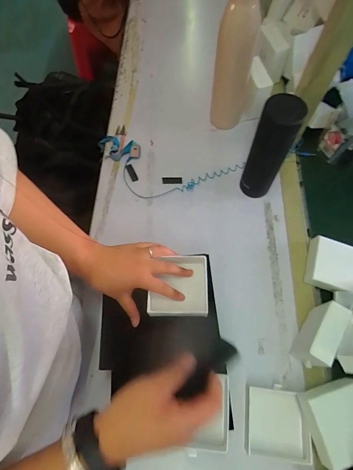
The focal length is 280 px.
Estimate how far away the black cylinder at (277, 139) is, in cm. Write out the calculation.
Endpoints: (292, 94), (245, 195)
Physical span ≈ 20.1 cm
Span in the image = sqrt((292 - 245)^2 + (195 - 94)^2) = 111 px
Depth = focal length * physical span / span in the image = 280 * 20.1 / 111 = 50.7 cm
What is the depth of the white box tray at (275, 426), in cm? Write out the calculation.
Endpoints: (279, 389), (279, 458)
Physical span ≈ 10.2 cm
Span in the image = 458 - 389 = 69 px
Depth = focal length * physical span / span in the image = 280 * 10.2 / 69 = 41.4 cm
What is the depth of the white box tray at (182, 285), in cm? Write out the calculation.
Endpoints: (147, 293), (208, 292)
Physical span ≈ 9.4 cm
Span in the image = sqrt((208 - 147)^2 + (293 - 292)^2) = 61 px
Depth = focal length * physical span / span in the image = 280 * 9.4 / 61 = 43.1 cm
